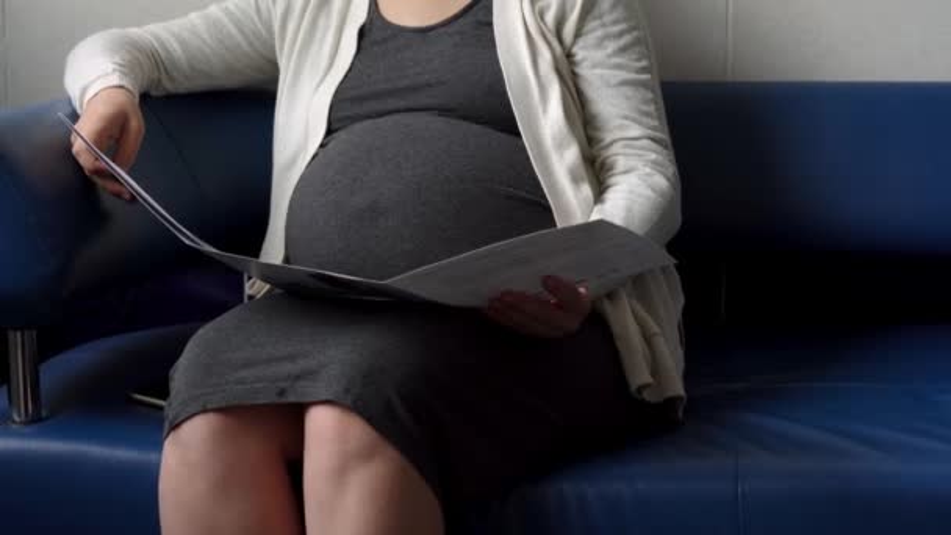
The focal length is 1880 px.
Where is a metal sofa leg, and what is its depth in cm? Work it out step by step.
Position in the image: (24, 377)
Opposite edges: (22, 330), (25, 424)
Size in pixels = √((25 − 22)² + (424 − 330)²) = 94 px
Physical size ≈ 9.5 cm
Depth = focal length × physical size ÷ size in pixels = 1880 × 9.5 ÷ 94 = 190.0 cm
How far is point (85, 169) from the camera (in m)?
1.894
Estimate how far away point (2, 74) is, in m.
2.558
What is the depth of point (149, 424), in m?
1.891
